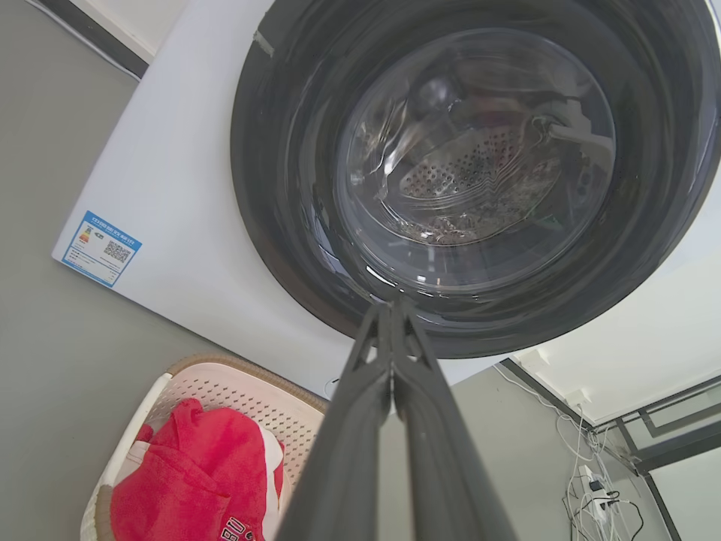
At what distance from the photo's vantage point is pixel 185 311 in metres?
0.53

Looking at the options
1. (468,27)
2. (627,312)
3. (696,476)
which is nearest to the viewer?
(468,27)

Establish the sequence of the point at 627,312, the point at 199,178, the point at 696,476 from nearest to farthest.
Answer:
the point at 199,178 < the point at 627,312 < the point at 696,476

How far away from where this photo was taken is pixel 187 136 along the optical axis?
373 millimetres

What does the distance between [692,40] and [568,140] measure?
124 millimetres

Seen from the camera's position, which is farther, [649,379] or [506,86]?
[649,379]

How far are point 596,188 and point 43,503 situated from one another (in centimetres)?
64.3

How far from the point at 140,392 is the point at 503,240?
49.3 cm

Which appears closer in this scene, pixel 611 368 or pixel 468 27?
pixel 468 27

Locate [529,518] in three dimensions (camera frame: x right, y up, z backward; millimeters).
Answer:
(425, -631, -889)

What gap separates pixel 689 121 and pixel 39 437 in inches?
27.80

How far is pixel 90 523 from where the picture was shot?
1.034 ft

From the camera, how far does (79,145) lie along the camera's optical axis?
24.99 inches

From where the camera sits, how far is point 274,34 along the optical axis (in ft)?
0.94

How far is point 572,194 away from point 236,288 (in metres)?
0.43

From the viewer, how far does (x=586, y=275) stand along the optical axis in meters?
0.41

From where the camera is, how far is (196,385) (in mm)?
453

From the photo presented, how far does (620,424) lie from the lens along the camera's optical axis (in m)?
1.48

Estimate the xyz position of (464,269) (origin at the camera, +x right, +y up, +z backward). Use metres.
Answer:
(0.136, 0.001, -0.469)

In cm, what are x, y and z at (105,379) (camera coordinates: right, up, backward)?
(-30.6, -13.2, -46.4)

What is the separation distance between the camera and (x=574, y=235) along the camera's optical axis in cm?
40.7

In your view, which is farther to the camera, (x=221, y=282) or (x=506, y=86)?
(x=221, y=282)

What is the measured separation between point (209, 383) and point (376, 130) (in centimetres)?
35.1
